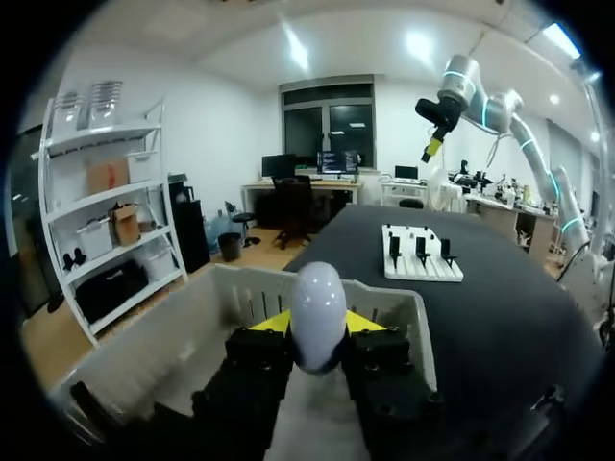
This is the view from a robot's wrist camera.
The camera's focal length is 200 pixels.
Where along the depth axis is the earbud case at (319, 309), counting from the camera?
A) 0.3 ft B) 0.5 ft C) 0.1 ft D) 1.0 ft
A
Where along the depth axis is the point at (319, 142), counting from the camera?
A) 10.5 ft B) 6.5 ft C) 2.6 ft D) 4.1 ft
A
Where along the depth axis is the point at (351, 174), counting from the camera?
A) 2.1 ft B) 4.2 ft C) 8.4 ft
C
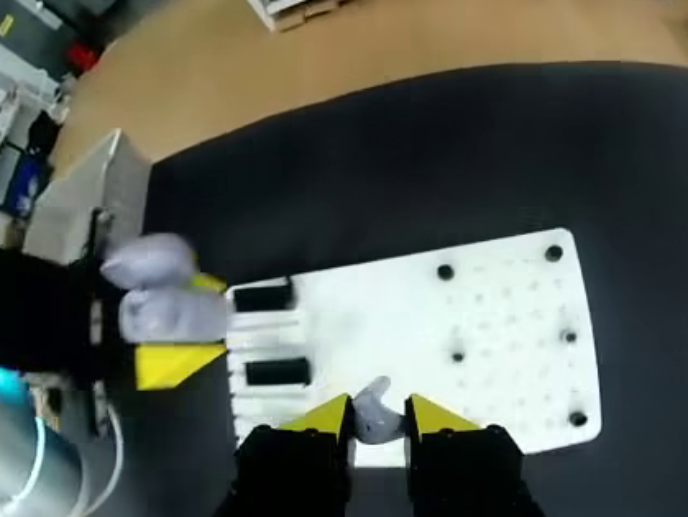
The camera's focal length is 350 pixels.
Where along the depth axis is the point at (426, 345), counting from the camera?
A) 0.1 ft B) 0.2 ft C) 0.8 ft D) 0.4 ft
C
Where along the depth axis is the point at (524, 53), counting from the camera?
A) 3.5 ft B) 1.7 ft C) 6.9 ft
A
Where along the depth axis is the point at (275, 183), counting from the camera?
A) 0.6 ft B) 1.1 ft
B
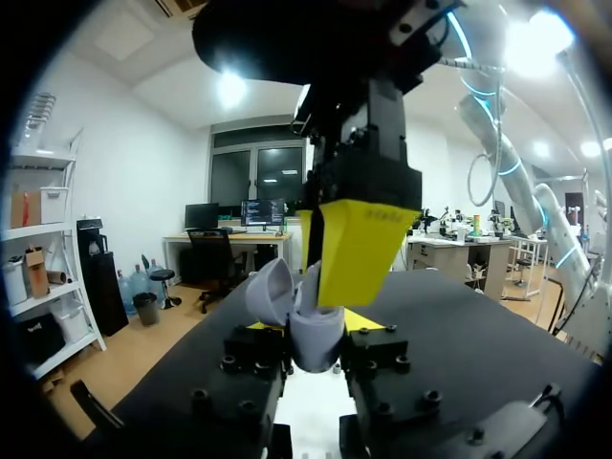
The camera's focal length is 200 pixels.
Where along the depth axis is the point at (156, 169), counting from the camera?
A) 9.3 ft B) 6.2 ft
B
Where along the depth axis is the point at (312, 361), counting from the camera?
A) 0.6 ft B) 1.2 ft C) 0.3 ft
C
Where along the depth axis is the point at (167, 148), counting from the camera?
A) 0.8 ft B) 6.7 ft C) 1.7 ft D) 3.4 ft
B
